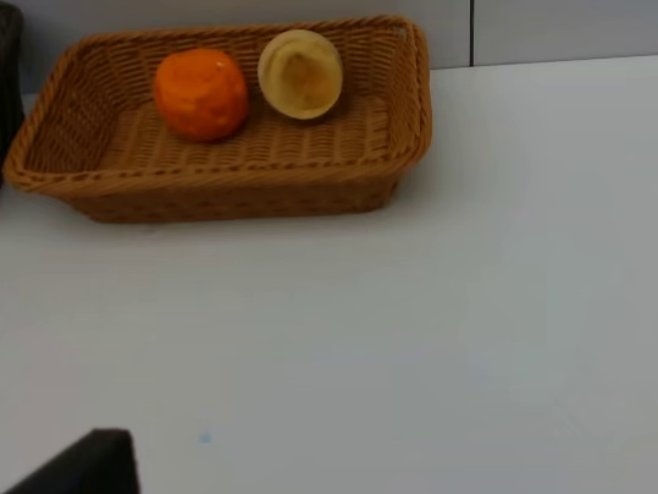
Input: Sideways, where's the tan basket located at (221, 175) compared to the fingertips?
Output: Left 110 millimetres
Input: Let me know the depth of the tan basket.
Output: 474 millimetres
